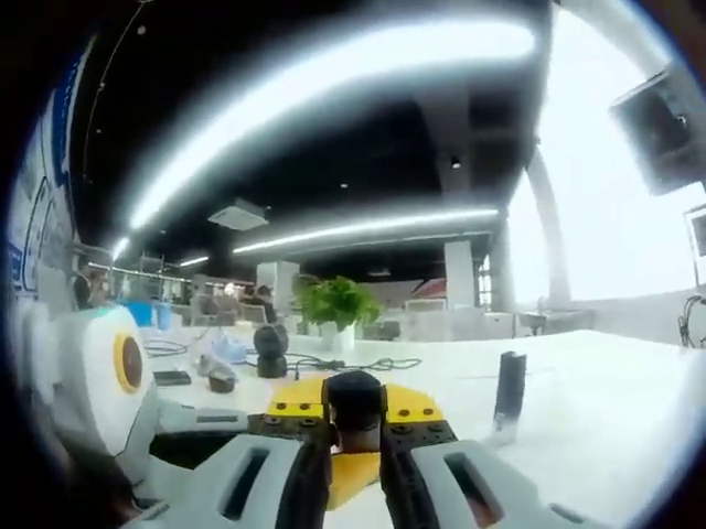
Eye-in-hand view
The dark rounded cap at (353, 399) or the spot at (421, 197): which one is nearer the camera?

dark rounded cap at (353, 399)

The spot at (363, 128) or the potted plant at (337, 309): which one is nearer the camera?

potted plant at (337, 309)

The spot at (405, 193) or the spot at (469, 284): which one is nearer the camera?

spot at (405, 193)

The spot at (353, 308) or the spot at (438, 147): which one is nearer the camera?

spot at (353, 308)

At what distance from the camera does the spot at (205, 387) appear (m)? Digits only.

0.36

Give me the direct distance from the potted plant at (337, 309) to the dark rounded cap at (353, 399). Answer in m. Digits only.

0.79

